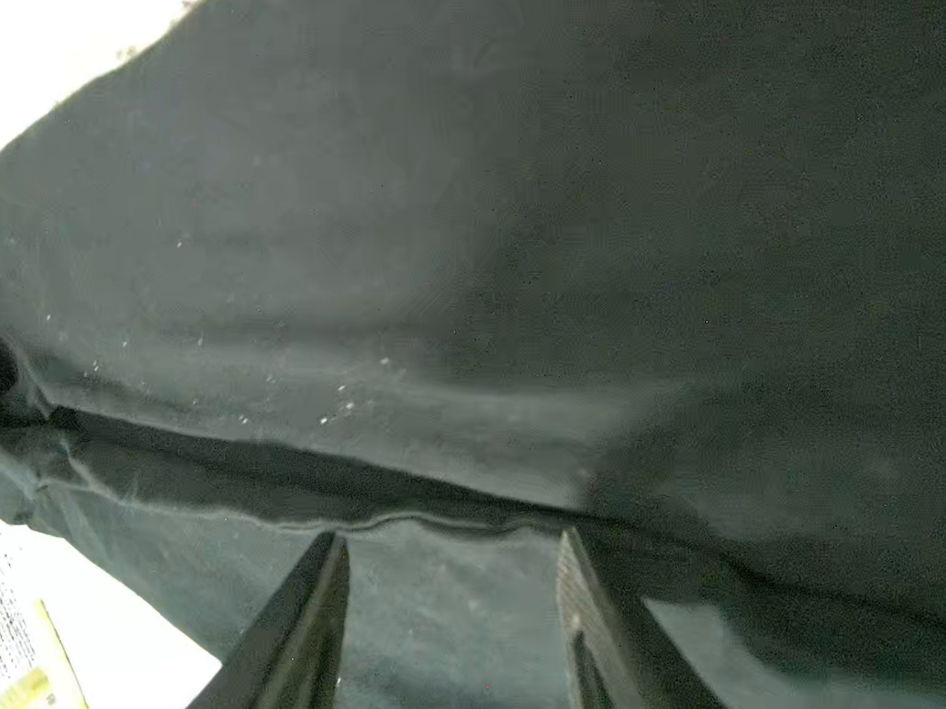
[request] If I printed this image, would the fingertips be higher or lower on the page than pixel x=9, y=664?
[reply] higher
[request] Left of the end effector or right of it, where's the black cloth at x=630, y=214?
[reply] right
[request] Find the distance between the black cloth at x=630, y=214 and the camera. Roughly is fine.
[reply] 3 inches
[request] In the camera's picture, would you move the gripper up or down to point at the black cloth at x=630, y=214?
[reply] up
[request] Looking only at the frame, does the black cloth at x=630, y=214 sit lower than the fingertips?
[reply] no
